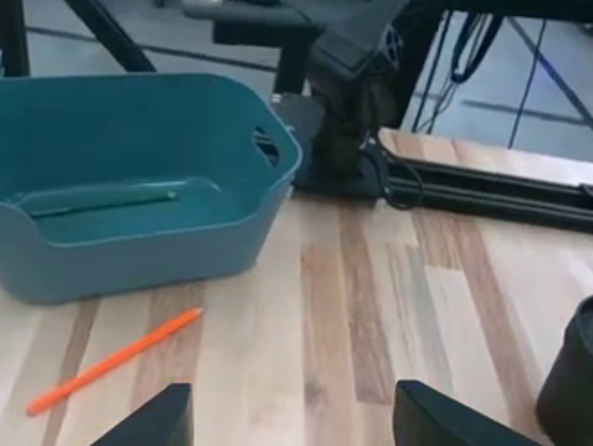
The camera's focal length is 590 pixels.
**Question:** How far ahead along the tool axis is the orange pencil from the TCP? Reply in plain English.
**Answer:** 0.362 m in the pointing direction.

